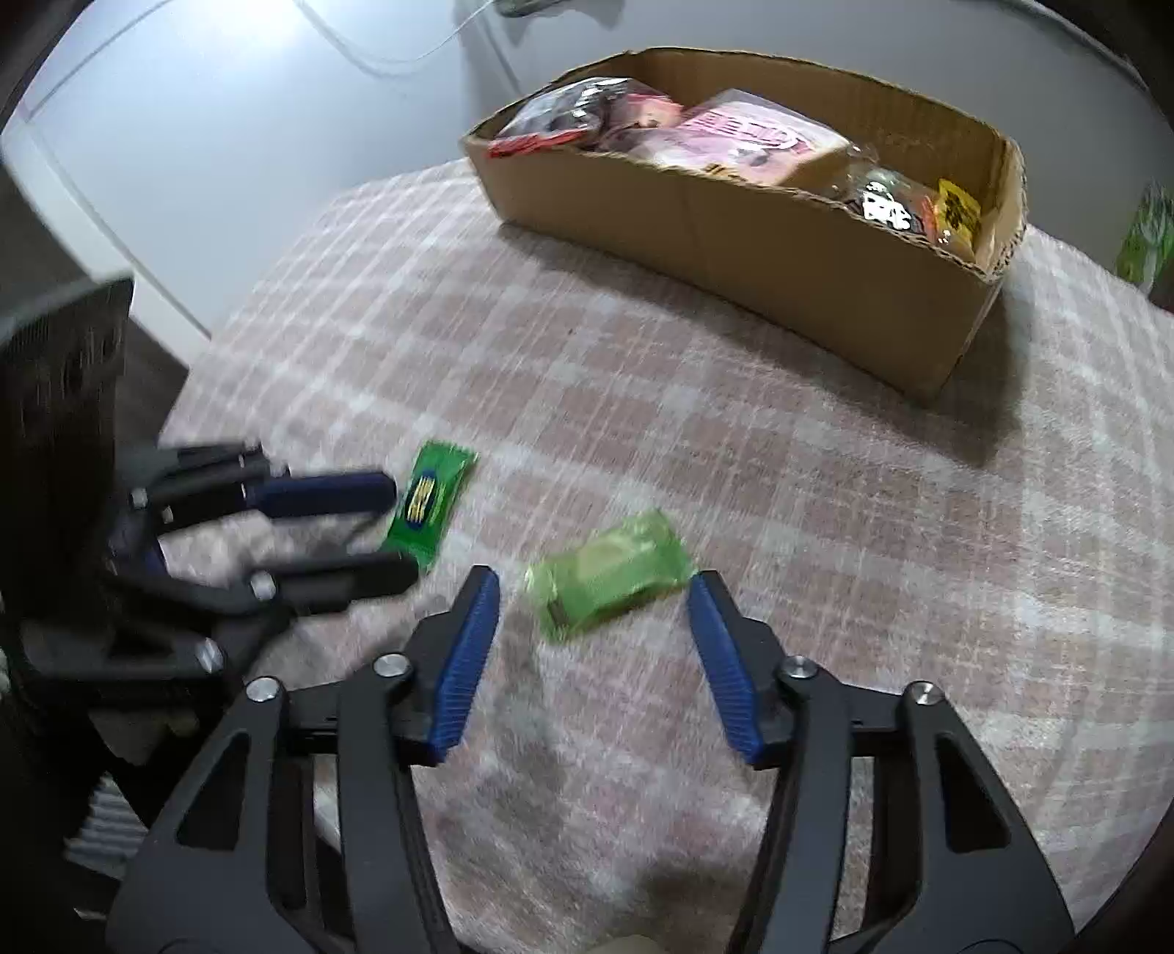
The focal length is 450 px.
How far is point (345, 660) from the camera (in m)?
0.139
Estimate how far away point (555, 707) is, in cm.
11.7
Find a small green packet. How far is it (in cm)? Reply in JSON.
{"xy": [637, 561], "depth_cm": 13.0}
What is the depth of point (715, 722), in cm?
10.4
